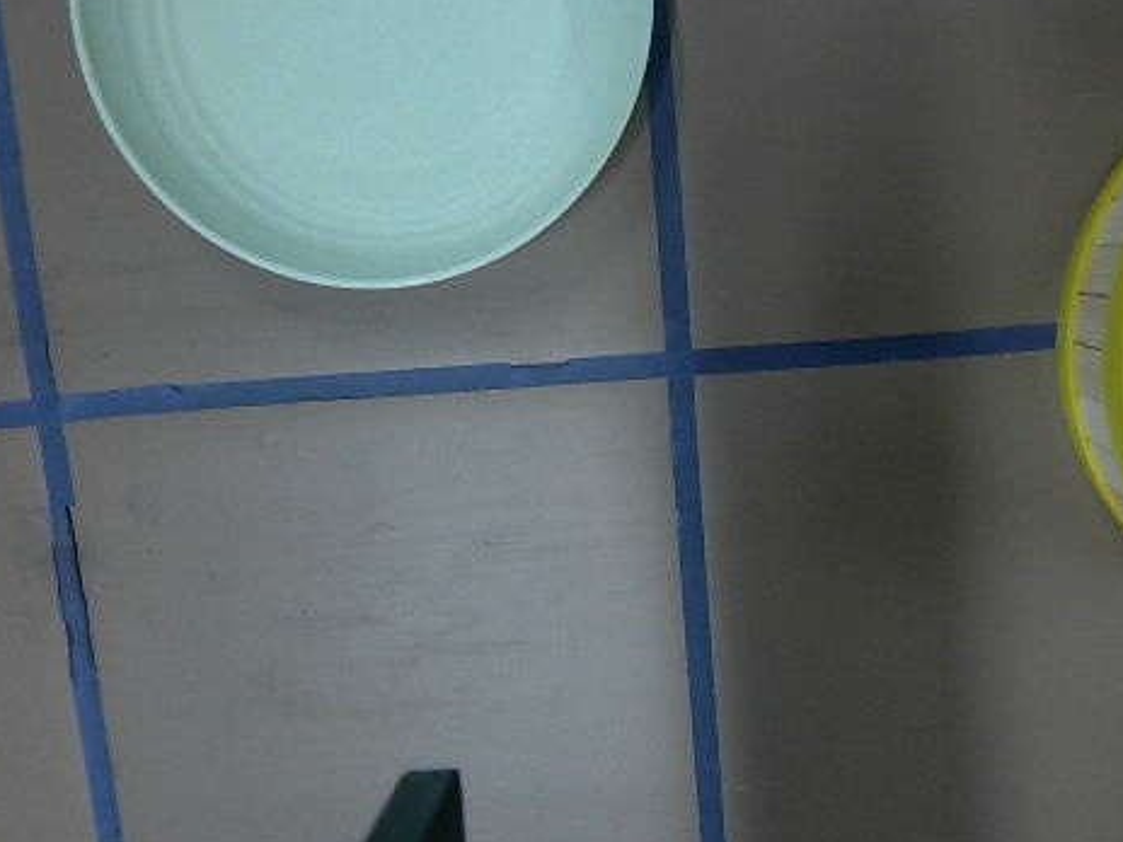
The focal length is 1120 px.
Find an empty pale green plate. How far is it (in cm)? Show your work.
Location: (369, 37)
Endpoints: (76, 48), (649, 48)
Size in pixels = 649 - 76 = 573 px
True size ≈ 19.8 cm
Depth = focal length × true size / size in pixels = 1120 × 19.8 / 573 = 38.7 cm
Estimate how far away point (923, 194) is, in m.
0.419
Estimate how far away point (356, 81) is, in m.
0.410
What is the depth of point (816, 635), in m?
0.441
